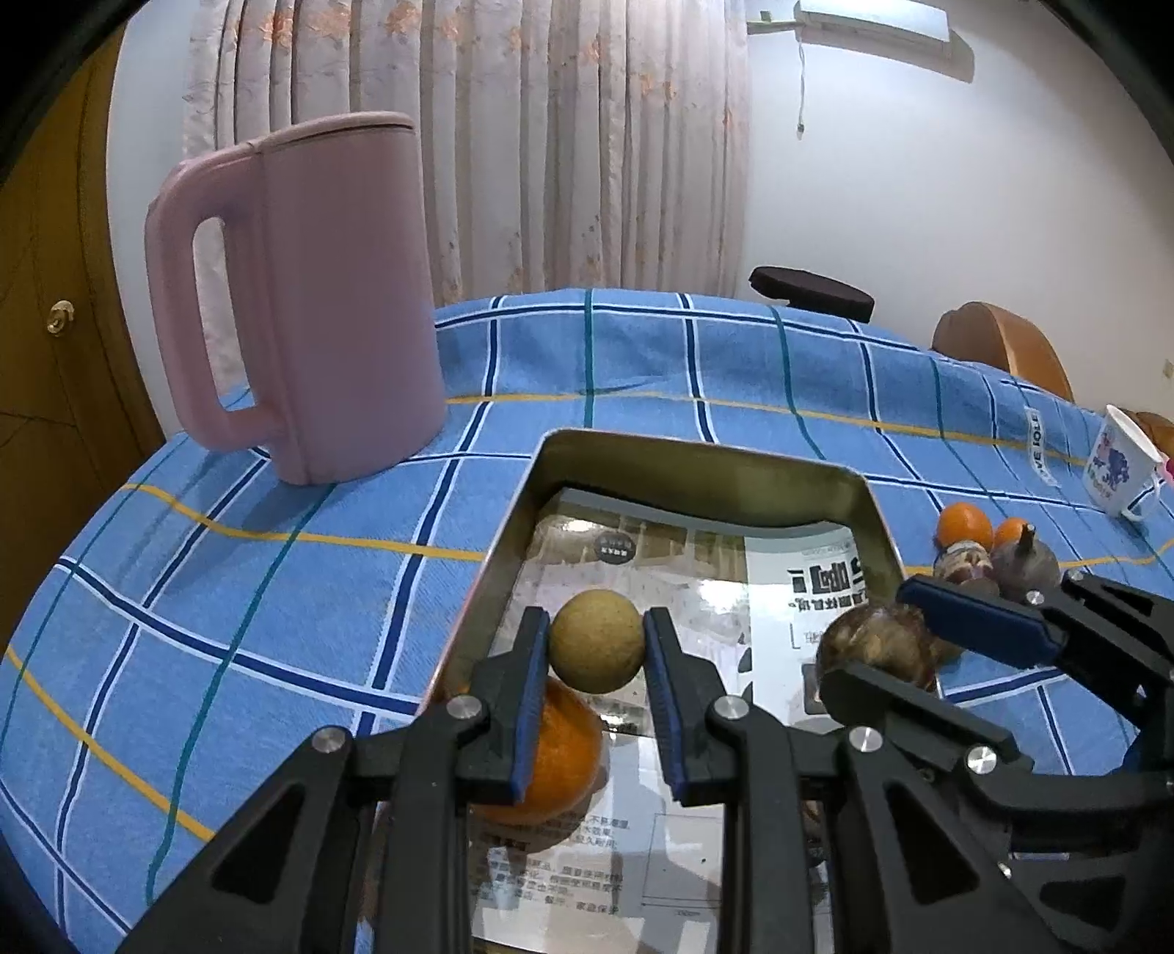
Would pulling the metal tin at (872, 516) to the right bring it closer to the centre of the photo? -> no
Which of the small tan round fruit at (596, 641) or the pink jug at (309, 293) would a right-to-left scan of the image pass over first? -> the small tan round fruit
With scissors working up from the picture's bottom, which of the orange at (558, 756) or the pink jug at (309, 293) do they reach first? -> the orange
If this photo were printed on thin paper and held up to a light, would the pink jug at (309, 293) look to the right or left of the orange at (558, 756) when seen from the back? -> right
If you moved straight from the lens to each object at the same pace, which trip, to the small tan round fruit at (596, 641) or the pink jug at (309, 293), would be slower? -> the pink jug
